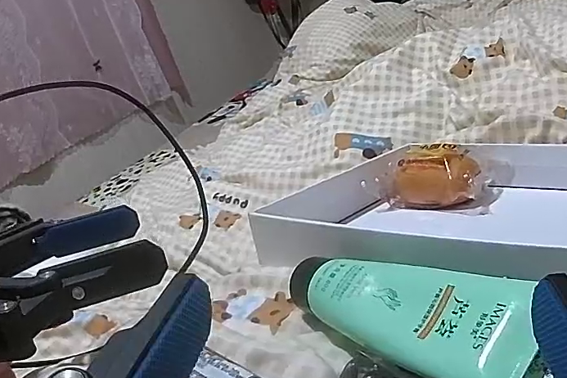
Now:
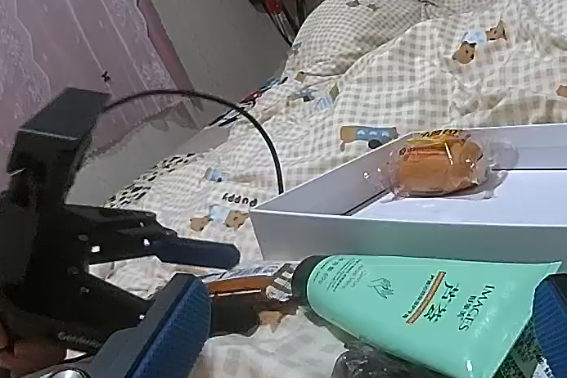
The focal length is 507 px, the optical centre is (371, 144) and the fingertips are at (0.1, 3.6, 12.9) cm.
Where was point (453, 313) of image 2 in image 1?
[466, 331]
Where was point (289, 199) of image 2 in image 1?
[286, 204]
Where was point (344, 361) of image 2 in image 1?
[352, 368]
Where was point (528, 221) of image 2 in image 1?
[526, 240]
